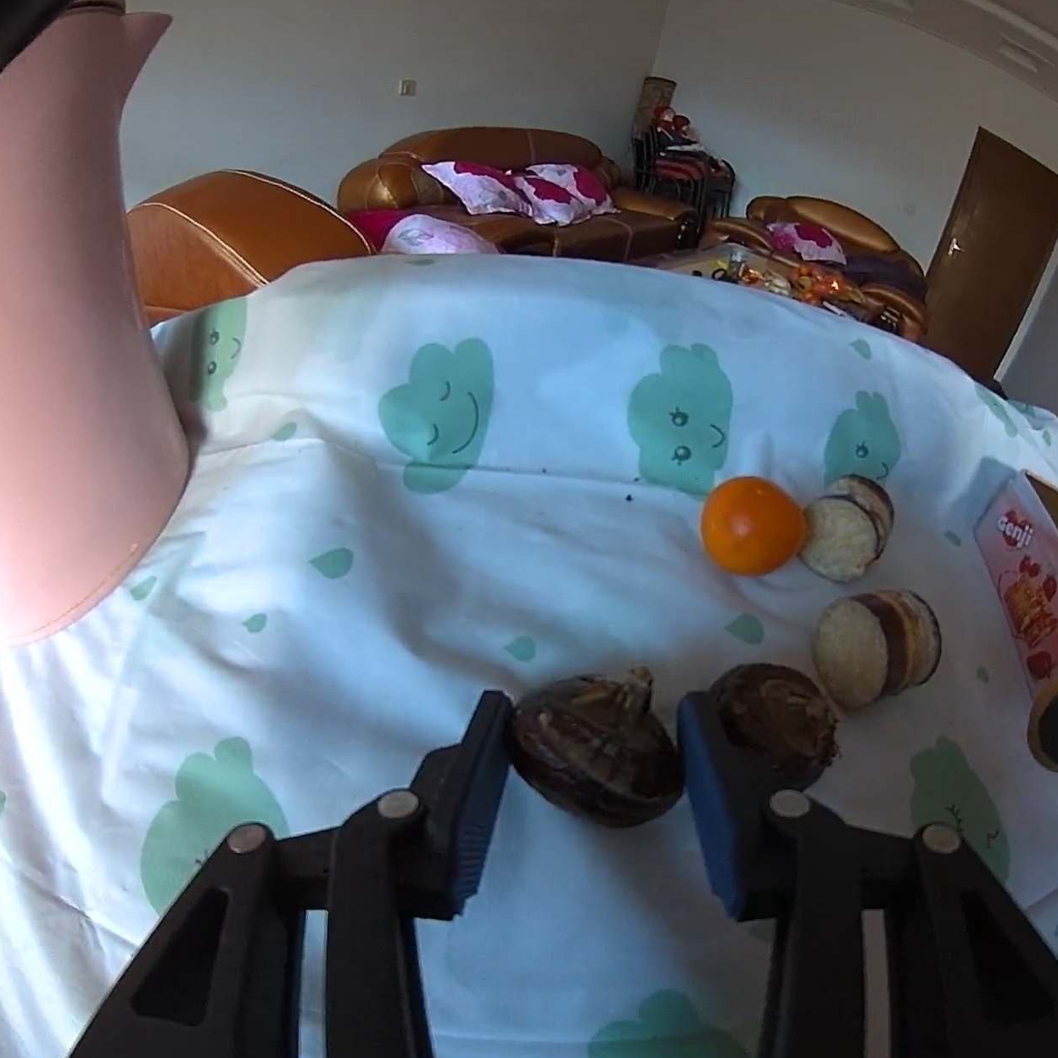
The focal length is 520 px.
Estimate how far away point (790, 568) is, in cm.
18.5
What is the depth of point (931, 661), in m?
0.134
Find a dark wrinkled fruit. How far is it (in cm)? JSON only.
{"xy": [587, 740], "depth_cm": 10.2}
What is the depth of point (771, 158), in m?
2.884
